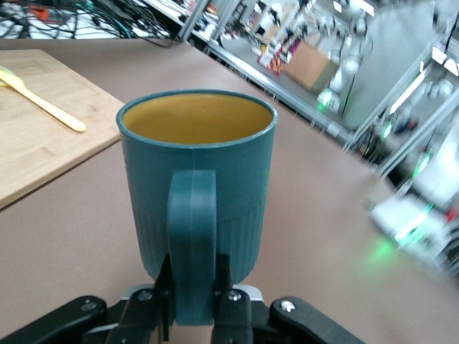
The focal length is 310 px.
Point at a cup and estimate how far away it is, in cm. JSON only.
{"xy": [198, 176], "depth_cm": 12.5}
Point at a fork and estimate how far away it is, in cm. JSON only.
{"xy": [55, 111], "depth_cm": 43.5}
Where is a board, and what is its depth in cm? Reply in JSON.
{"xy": [3, 142], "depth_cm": 34.7}
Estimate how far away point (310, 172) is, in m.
0.925
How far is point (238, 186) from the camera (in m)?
0.137
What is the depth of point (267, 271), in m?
0.442
